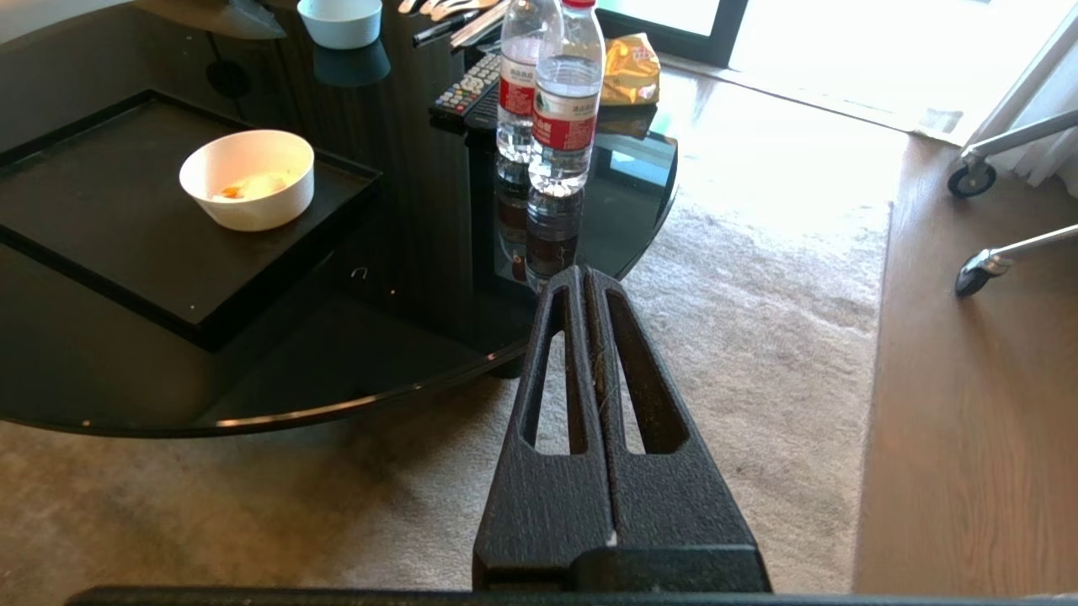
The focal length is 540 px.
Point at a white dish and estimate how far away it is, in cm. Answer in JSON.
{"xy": [248, 154], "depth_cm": 55.0}
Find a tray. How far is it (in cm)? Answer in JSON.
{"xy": [103, 217], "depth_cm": 52.5}
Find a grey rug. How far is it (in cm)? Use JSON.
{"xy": [338, 503], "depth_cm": 78.8}
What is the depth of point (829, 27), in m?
1.753
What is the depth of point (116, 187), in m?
0.557
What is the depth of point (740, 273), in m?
1.183
